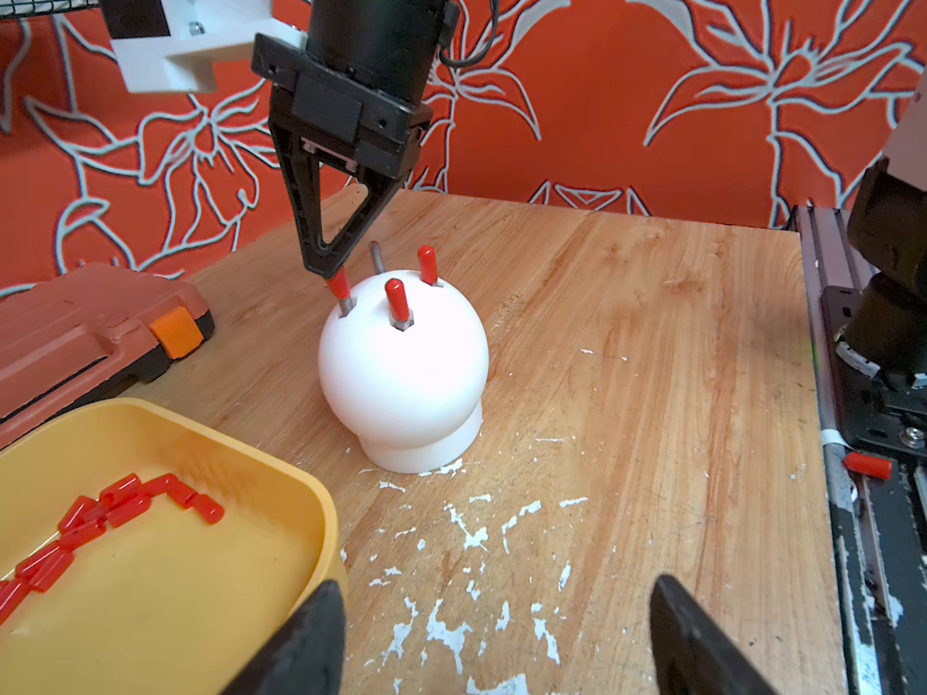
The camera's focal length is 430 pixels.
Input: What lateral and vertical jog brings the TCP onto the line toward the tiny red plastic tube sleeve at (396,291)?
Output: 5.5 centimeters to the left; 0.4 centimeters up
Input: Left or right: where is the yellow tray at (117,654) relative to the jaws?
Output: left
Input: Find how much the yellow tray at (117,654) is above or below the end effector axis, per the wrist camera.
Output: 15.9 centimeters down
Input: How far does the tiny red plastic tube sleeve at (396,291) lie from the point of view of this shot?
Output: 25.1 centimeters
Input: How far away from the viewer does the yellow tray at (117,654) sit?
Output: 23.9 centimeters
